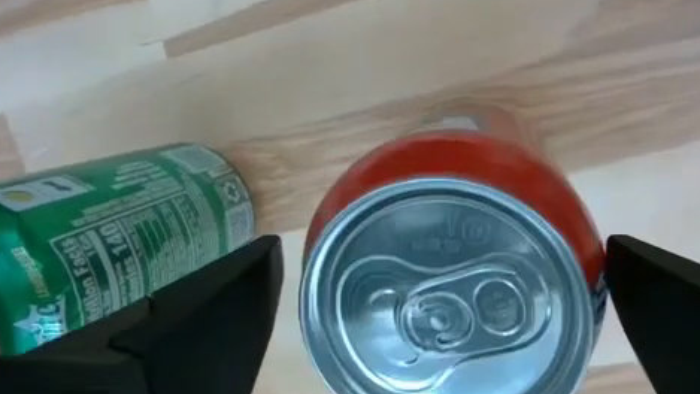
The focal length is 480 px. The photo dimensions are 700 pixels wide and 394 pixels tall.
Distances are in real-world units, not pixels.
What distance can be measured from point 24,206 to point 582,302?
5.50 inches

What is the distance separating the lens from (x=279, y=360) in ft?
0.80

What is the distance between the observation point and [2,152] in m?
0.27

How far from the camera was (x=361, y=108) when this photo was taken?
0.20 m

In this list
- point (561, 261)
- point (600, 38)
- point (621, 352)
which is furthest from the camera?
point (621, 352)

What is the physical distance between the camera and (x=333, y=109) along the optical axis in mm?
204

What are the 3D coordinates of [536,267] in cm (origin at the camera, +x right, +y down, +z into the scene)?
(3.3, 1.2, 8.2)

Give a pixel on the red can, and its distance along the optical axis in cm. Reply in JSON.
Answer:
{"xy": [451, 291], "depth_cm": 8.7}

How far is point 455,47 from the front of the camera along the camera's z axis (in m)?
0.18

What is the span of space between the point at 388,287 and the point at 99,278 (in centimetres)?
9.2

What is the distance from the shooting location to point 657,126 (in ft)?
0.53

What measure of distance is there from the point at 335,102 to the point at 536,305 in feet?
0.46

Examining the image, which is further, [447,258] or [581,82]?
[581,82]

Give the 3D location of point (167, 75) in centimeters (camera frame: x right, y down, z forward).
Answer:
(-8.2, -5.5, 22.6)

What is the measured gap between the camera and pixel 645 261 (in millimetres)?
87

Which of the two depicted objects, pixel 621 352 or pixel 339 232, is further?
pixel 621 352

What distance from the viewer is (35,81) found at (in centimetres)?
25.1

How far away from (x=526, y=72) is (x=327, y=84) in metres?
0.08
